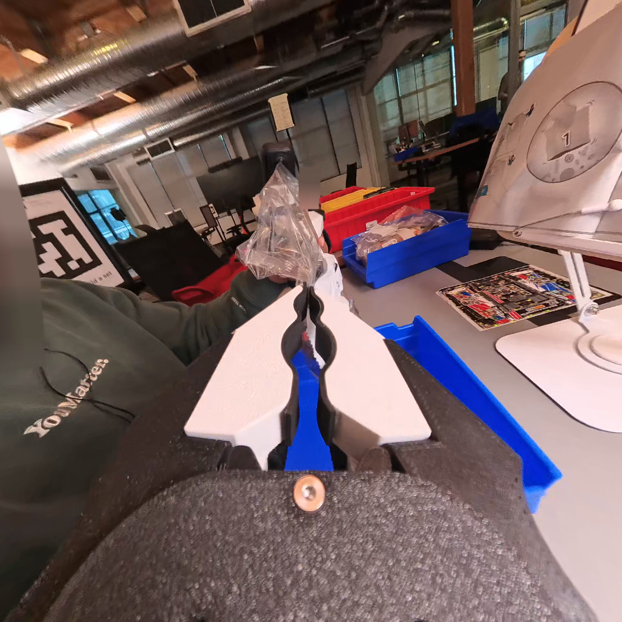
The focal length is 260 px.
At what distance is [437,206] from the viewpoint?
3857 millimetres

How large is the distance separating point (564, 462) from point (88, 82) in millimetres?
4544

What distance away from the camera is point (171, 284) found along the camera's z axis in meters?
1.189

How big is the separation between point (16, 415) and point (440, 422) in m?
0.368

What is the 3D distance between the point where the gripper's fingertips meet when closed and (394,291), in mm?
525

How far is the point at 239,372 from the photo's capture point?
3.16 inches

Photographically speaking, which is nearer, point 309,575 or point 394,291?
point 309,575

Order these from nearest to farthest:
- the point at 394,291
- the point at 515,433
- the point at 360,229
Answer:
the point at 515,433, the point at 394,291, the point at 360,229

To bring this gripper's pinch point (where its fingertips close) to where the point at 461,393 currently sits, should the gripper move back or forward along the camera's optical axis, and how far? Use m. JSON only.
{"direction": "forward", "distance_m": 0.110}

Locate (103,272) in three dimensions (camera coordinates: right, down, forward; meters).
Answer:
(-0.588, -0.109, 0.738)

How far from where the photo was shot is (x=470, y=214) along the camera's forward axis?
1.409ft

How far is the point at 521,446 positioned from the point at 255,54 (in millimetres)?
6513

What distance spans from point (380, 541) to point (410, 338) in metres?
0.336

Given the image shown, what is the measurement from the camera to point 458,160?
314.1 cm

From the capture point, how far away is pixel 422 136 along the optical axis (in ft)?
16.025

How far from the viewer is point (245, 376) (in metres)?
0.079

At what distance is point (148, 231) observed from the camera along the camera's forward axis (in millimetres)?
4526

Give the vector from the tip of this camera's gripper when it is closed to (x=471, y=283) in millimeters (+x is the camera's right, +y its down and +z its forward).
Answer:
(343, -45, 406)

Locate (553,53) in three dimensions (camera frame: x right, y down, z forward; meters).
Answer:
(0.272, -0.289, 0.293)

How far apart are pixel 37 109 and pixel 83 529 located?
4768 mm

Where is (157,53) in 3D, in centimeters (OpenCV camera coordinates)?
(-163.0, -273.3, 276.7)

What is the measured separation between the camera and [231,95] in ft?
16.316

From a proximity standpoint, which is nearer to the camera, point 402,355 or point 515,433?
point 402,355

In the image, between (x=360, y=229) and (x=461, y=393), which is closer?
(x=461, y=393)

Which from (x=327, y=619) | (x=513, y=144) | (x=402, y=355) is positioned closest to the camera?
(x=327, y=619)

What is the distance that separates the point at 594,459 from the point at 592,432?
0.031m

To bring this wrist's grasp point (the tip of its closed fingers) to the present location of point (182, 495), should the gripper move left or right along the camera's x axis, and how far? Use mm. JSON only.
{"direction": "left", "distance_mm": 24}
